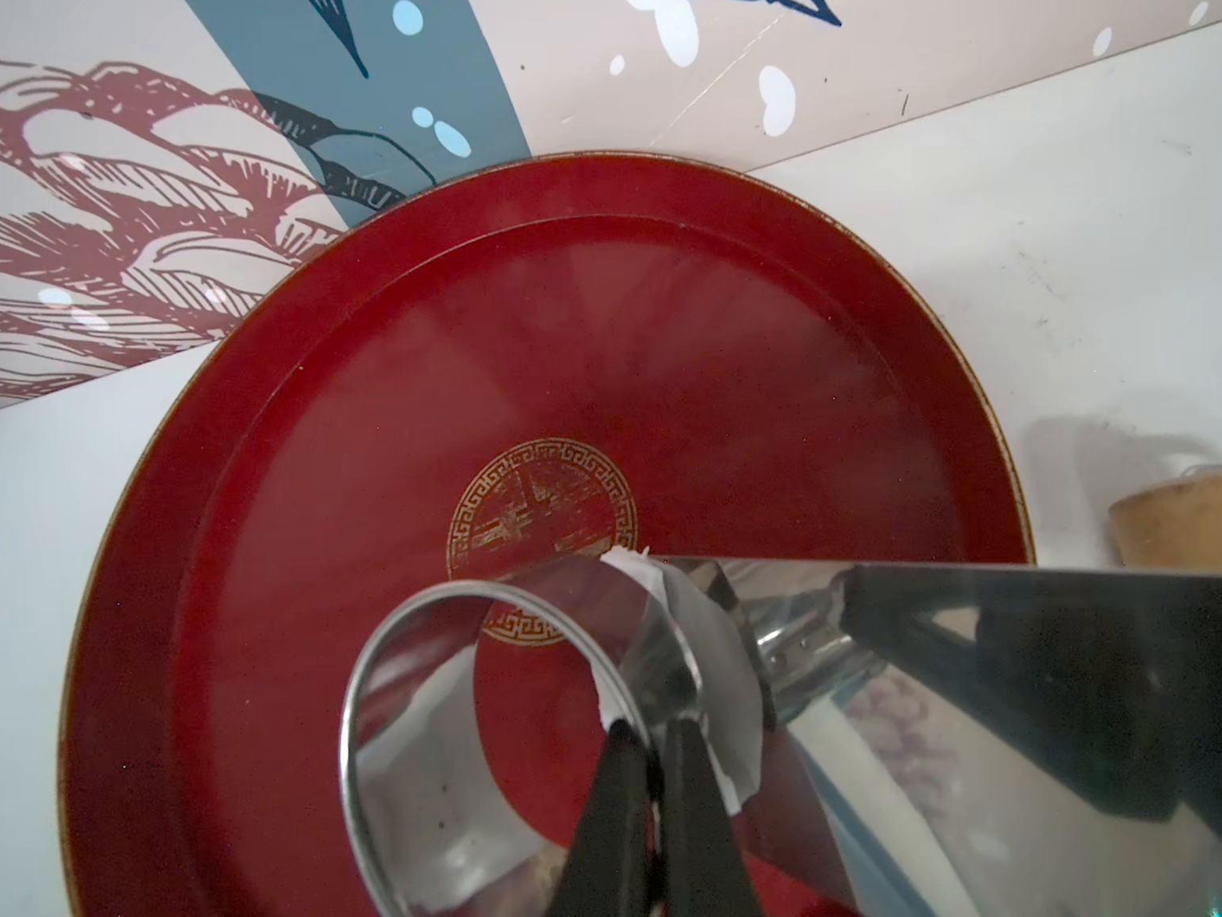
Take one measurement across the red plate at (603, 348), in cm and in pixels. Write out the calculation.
Physical size ~ 30.3 cm
Edges: (60, 745), (900, 278)
Size in the image = sqrt((900 - 60)**2 + (745 - 278)**2) = 961 px
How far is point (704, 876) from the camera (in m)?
0.062
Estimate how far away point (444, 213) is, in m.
0.241
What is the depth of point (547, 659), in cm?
17.7
